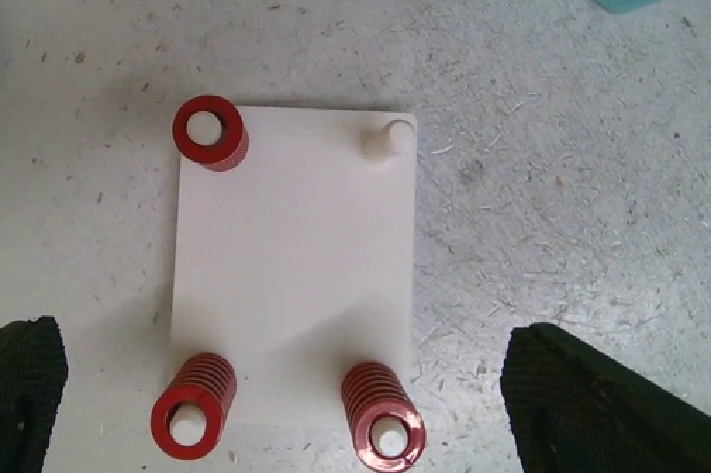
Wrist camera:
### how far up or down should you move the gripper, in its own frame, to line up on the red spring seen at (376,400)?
For the arm to point straight at the red spring seen at (376,400), its up/down shift in the gripper frame is 11.2 cm down.

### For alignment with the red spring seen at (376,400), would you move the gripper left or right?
Hmm, right.

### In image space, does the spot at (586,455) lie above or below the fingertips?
In the picture, the spot at (586,455) is below the fingertips.

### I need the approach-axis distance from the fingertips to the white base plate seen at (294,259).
Estimated 16.1 cm.

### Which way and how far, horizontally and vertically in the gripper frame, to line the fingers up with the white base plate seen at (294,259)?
Move 0.2 cm to the right and 9.6 cm down.

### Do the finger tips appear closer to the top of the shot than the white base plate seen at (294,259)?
No.

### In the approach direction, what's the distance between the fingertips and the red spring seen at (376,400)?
8.7 cm from the fingertips.

